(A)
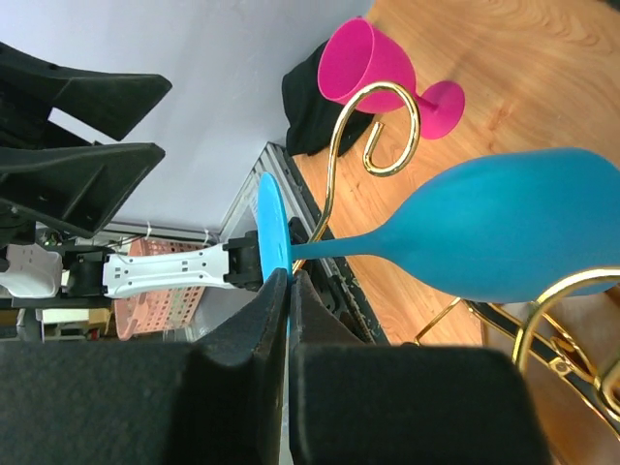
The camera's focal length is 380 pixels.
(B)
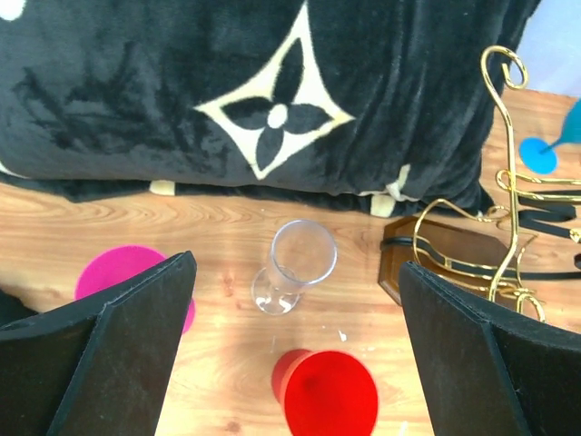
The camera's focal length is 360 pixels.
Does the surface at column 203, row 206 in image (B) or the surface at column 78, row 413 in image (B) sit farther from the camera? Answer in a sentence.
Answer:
Between the surface at column 78, row 413 in image (B) and the surface at column 203, row 206 in image (B), the one that lies farther from the camera is the surface at column 203, row 206 in image (B).
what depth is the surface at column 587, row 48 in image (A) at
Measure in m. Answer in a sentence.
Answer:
Looking through the camera, the surface at column 587, row 48 in image (A) is about 0.355m away.
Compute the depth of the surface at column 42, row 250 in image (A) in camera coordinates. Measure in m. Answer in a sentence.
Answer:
Measured from the camera, the surface at column 42, row 250 in image (A) is 0.476m away.
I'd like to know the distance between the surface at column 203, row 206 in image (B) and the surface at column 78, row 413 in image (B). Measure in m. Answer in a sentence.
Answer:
The surface at column 203, row 206 in image (B) and the surface at column 78, row 413 in image (B) sit about 0.440m from each other.
